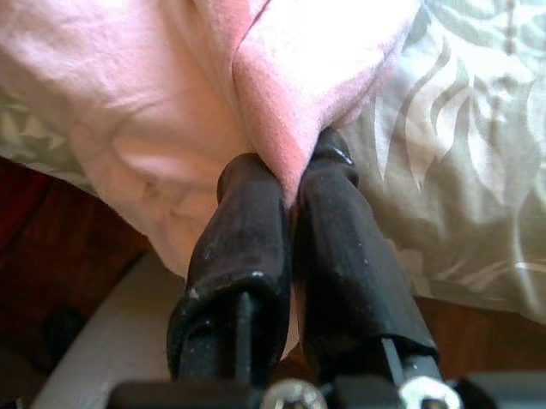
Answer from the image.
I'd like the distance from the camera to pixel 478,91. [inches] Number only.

7.2

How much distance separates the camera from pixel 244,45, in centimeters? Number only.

7.3

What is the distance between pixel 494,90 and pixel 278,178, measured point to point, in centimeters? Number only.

17.2

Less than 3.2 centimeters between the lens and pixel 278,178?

No

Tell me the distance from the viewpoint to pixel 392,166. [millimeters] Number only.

187

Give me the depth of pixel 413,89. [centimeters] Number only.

18.0

